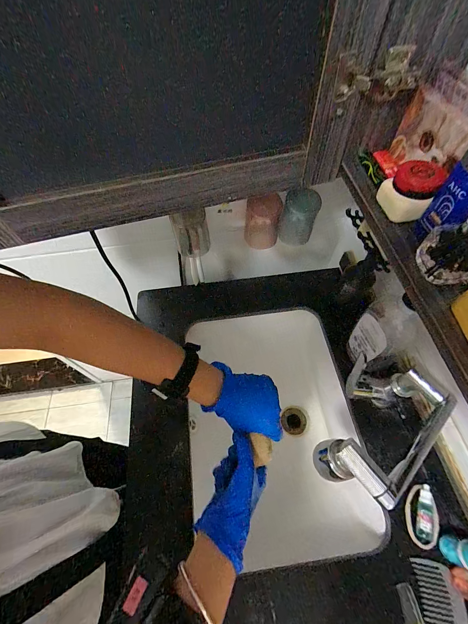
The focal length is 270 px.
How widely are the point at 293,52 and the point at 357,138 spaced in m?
0.159

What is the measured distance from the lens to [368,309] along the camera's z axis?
1.573ft

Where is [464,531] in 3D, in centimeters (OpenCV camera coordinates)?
(33.1, 31.4, 38.9)

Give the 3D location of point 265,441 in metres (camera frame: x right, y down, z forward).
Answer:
(0.045, 0.185, 0.389)

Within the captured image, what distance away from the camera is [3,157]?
0.271 m

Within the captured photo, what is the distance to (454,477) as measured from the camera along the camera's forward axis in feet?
1.353

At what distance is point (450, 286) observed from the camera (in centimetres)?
27.2

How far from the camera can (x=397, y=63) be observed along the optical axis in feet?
0.974

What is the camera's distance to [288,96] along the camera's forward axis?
0.292 meters

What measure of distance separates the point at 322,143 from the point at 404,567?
61.1cm

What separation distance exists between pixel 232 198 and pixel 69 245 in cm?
41.4

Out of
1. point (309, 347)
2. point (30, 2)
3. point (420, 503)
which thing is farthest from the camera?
point (309, 347)

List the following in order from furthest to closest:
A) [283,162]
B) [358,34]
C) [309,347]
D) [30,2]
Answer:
1. [309,347]
2. [283,162]
3. [358,34]
4. [30,2]

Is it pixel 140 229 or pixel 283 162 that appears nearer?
pixel 283 162

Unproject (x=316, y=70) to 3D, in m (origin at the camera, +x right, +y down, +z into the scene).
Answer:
(0.085, -0.250, 0.281)

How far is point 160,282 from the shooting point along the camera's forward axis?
0.753 m

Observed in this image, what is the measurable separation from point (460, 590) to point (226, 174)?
637mm

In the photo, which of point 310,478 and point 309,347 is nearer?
point 310,478

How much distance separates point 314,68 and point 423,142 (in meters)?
0.162

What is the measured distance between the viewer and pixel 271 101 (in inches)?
11.31

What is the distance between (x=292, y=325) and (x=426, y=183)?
39.6 centimetres

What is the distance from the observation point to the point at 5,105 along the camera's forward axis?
210mm

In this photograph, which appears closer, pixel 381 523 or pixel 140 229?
pixel 381 523
